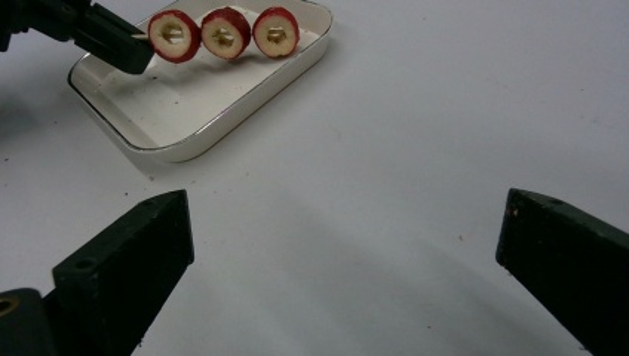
the point at [522, 270] vs the point at [502, 309] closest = point at [522, 270]
range to the point at [405, 54] (millimeters) = 196
Euclidean the point at [251, 202]–the point at [502, 309] (millimeters) = 108
